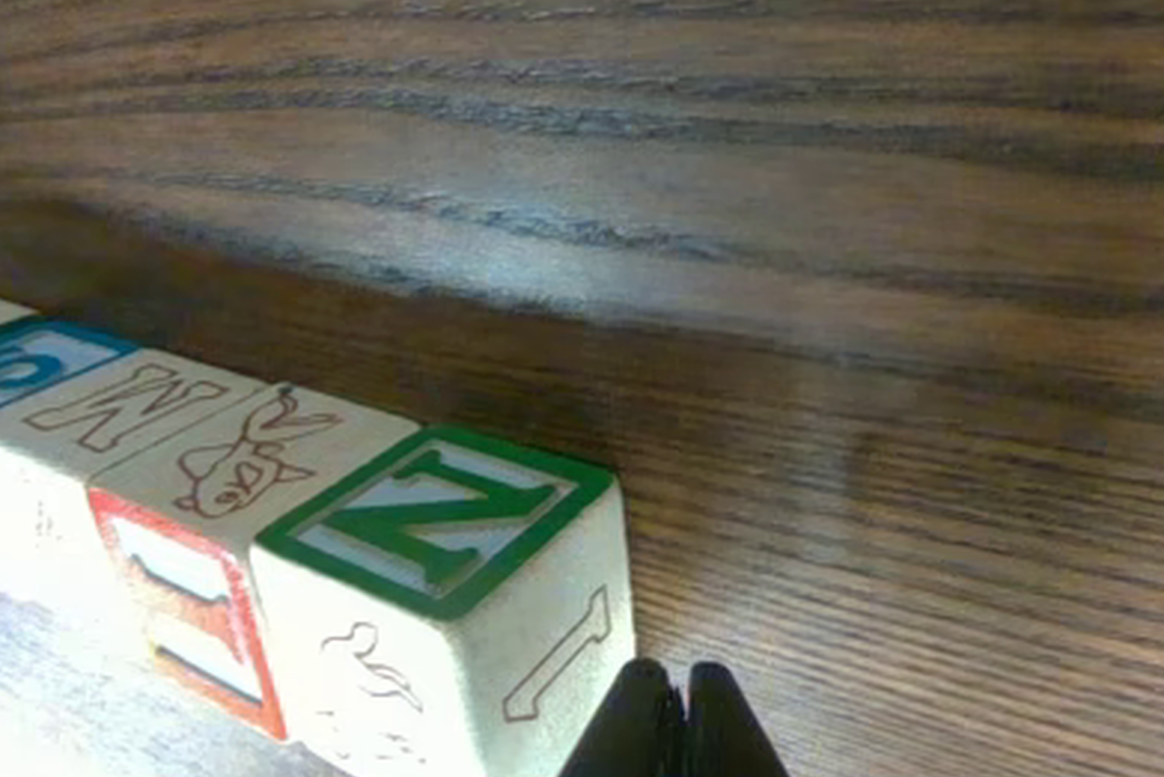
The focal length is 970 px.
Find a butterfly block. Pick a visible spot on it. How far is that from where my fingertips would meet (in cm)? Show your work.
Where the fingertips would meet: at (668, 709), depth ≈ 9.5 cm
Butterfly block: at (445, 590), depth ≈ 9.5 cm
Forward = object depth − fingertip depth = 9.5 − 9.5 = 0.0 cm
Right of the fingertips ≈ -2.2 cm
Down from the fingertips ≈ -1.2 cm
Distance = √(forward² + right² + down²) = √(0.0² + (-2.2)² + (-1.2)²) = 2.5 cm
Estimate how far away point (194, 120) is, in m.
0.127
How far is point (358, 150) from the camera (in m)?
0.114
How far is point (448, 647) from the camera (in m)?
0.091
